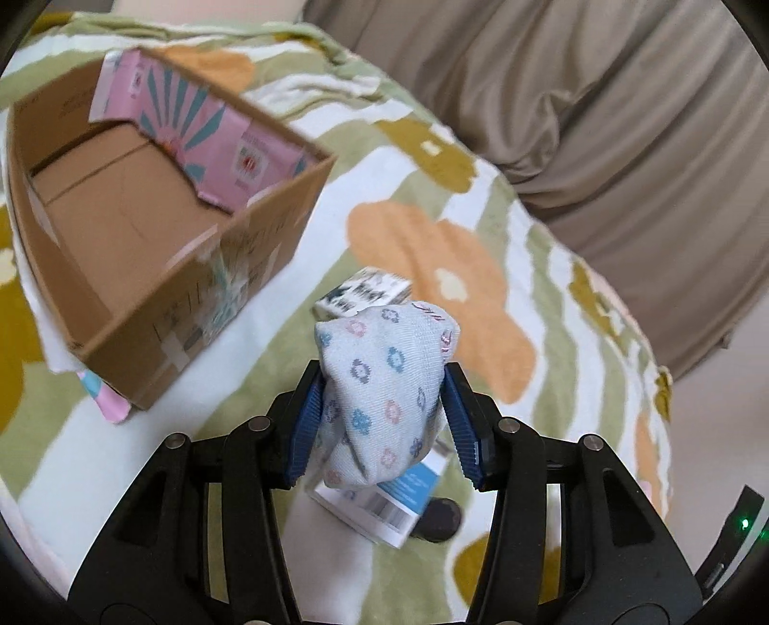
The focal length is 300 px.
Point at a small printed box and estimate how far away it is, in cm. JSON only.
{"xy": [360, 291], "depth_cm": 21.9}
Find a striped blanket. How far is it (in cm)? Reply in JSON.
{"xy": [288, 337], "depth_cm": 20.1}
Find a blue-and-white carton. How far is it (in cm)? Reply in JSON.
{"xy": [389, 500], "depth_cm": 14.7}
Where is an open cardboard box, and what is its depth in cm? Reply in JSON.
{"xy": [158, 231], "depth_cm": 18.3}
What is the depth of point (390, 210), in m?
0.355
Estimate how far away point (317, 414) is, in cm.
9.5
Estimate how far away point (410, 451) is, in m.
0.096
